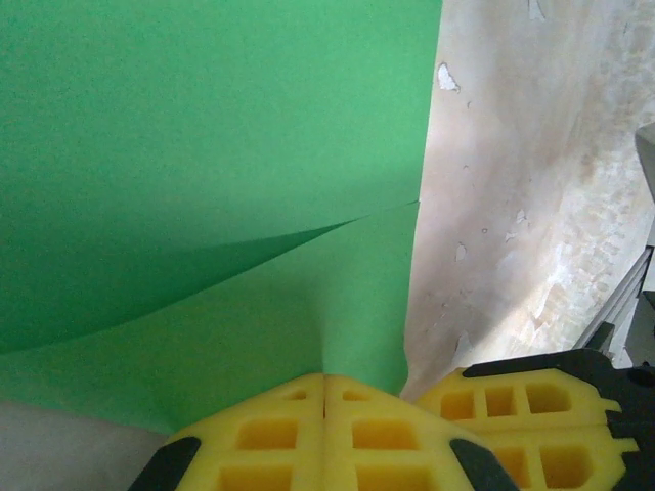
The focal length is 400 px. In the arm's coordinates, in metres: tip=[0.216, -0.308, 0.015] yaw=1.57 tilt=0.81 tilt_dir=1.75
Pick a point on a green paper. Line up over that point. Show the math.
Green paper: at (321, 307)
Going straight down, the gripper lands at: (317, 391)
Error right in the picture ≈ 0.001 m
Error up in the picture ≈ 0.022 m
Picture right, in the arm's axes = (cos(yaw), sin(yaw)) = (cos(1.57), sin(1.57)) = (0.001, 1.000)
Picture up, in the arm's axes = (-sin(yaw), cos(yaw)) = (-1.000, 0.001)
Move = error right × picture right + error up × picture up = 0.001 × (0.001, 1.000) + 0.022 × (-1.000, 0.001) = (-0.022, 0.001) m
New position = tip + move = (0.216, -0.308) + (-0.022, 0.001) = (0.194, -0.307) m
Distance to move = √((-0.022)² + 0.001²) = 0.022 m
Lined up already (within 0.02 m)? 0.022 ≥ 0.02, so no
